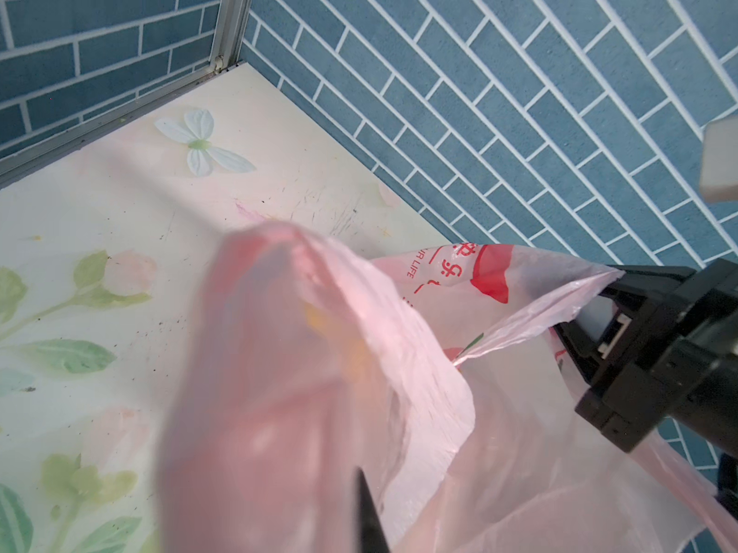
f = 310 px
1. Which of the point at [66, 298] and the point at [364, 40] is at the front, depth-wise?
point at [66, 298]
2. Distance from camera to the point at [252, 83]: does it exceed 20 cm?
Yes
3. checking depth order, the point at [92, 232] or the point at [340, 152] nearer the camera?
point at [92, 232]
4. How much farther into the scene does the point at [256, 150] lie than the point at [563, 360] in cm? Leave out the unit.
26.5
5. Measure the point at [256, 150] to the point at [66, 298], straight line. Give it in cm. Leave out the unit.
29.6
